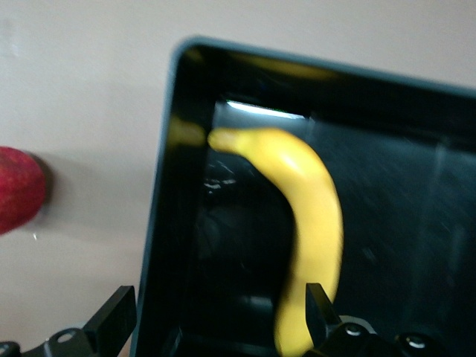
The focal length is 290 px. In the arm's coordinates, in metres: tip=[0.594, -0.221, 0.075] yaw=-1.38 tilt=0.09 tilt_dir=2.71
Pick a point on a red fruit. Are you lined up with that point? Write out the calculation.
Red fruit: at (22, 178)
Spot straight below the gripper: (233, 238)
Error right in the picture ≈ -0.152 m
Error up in the picture ≈ 0.059 m
Picture right, in the arm's axes = (cos(yaw), sin(yaw)) = (cos(-1.38), sin(-1.38)) = (0.190, -0.982)
Picture up, in the arm's axes = (-sin(yaw), cos(yaw)) = (0.982, 0.190)
Move = error right × picture right + error up × picture up = -0.152 × (0.190, -0.982) + 0.059 × (0.982, 0.190) = (0.029, 0.160) m
Target = tip + move = (0.594, -0.221) + (0.029, 0.160) = (0.623, -0.061) m
Distance to move = √(0.029² + 0.160²) = 0.163 m
Lined up (within 0.02 m)? 0.163 ≥ 0.02, so no
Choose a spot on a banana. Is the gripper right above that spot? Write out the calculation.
Banana: at (280, 155)
Spot straight below the gripper: (233, 238)
Error right in the picture ≈ 0.038 m
Error up in the picture ≈ 0.073 m
Picture right, in the arm's axes = (cos(yaw), sin(yaw)) = (cos(-1.38), sin(-1.38)) = (0.190, -0.982)
Picture up, in the arm's axes = (-sin(yaw), cos(yaw)) = (0.982, 0.190)
Move = error right × picture right + error up × picture up = 0.038 × (0.190, -0.982) + 0.073 × (0.982, 0.190) = (0.079, -0.023) m
Target = tip + move = (0.594, -0.221) + (0.079, -0.023) = (0.673, -0.244) m
Distance to move = √(0.079² + (-0.023)²) = 0.082 m
Lined up (within 0.02 m)? 0.082 ≥ 0.02, so no
